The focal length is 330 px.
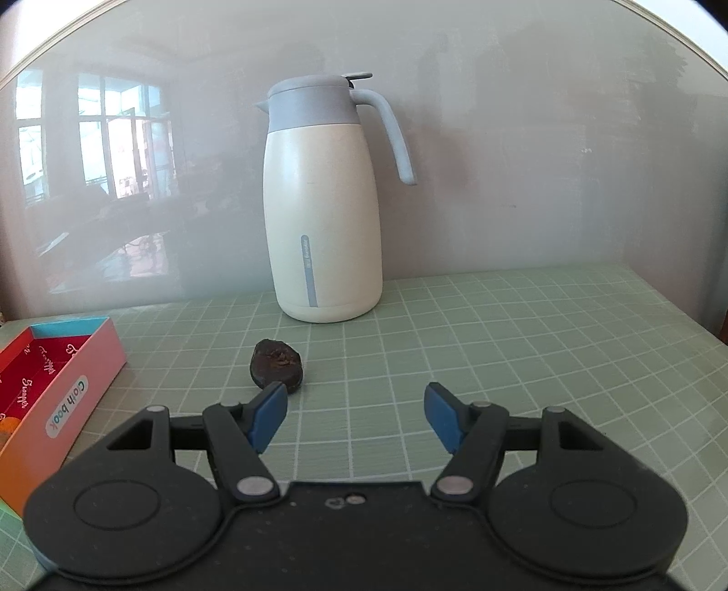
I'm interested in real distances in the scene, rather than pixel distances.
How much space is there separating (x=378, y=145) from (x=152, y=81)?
35.8 cm

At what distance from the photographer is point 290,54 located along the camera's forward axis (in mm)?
354

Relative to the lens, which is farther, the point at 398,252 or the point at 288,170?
the point at 398,252

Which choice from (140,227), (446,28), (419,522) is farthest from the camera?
(140,227)

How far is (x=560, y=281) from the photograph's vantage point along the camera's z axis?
42.9 cm

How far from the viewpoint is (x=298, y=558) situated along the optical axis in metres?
0.040

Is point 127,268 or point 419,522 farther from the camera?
point 127,268

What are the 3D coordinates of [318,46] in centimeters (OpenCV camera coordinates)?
(-5.2, -35.1, 35.1)

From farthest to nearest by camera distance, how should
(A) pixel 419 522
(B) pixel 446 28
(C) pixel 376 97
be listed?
(B) pixel 446 28, (C) pixel 376 97, (A) pixel 419 522

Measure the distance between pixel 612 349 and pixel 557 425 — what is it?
29.8 cm

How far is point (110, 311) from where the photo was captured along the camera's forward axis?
45.4cm

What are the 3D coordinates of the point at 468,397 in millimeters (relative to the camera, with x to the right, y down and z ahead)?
(89, 70, 258)

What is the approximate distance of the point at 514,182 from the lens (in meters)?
0.440

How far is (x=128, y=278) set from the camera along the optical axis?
480 millimetres

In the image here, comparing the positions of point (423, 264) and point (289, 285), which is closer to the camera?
point (289, 285)

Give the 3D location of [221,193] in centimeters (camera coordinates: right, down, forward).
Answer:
(-19.2, -16.5, 43.5)

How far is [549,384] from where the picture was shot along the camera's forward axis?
25.7 cm

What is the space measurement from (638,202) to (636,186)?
1.25 inches

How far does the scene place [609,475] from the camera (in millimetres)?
50

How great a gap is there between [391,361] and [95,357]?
298 mm

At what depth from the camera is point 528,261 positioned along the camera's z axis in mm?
493

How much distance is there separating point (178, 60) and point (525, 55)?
0.506 m

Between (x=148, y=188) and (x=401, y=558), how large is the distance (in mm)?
547
